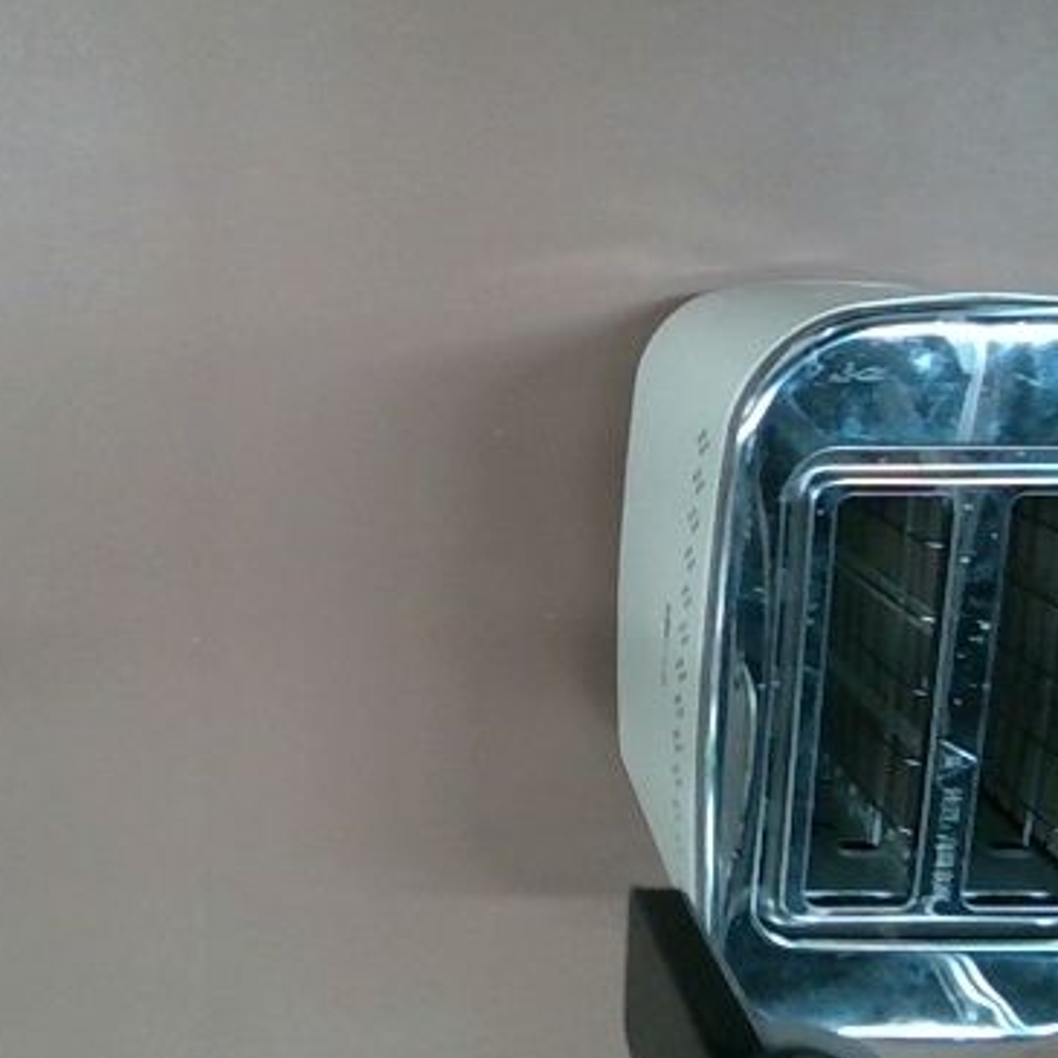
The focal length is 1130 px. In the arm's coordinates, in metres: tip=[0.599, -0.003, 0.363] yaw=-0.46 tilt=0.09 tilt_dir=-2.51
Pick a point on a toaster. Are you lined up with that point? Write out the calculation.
Toaster: at (926, 520)
Going straight down, the gripper lands at: (383, 480)
Gap right in the picture ≈ 0.174 m
Gap up in the picture ≈ 0.016 m, ignoring height (the point only appears below the landing spot because of the viewpoint)
Picture right, in the arm's axes = (cos(yaw), sin(yaw)) = (cos(-0.46), sin(-0.46)) = (0.896, -0.444)
Picture up, in the arm's axes = (-sin(yaw), cos(yaw)) = (0.444, 0.896)
Move = gap right · picture right + gap up · picture up = 0.174 · (0.896, -0.444) + 0.016 · (0.444, 0.896) = (0.163, -0.063) m
New position = tip + move = (0.599, -0.003) + (0.163, -0.063) = (0.762, -0.066) m
Length of the move = √(0.163² + (-0.063)²) = 0.175 m
Lined up (within 0.02 m)? 0.175 ≥ 0.02, so no
